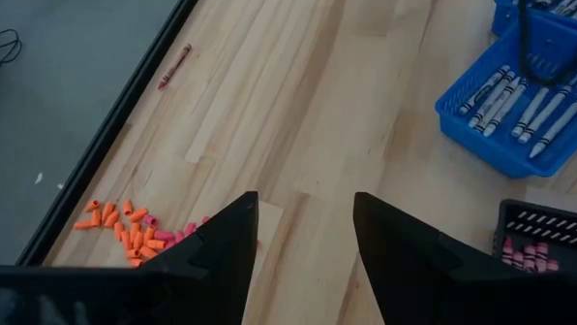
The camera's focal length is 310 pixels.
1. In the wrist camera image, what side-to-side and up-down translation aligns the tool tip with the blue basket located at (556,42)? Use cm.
right: 27.8; up: 5.3
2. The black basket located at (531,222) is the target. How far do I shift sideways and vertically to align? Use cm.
right: 21.1; down: 9.6
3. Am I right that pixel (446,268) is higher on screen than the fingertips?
no
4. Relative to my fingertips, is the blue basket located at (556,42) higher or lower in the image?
higher
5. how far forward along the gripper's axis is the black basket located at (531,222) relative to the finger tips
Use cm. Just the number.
14.1
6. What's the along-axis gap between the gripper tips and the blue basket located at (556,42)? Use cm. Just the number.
25.0
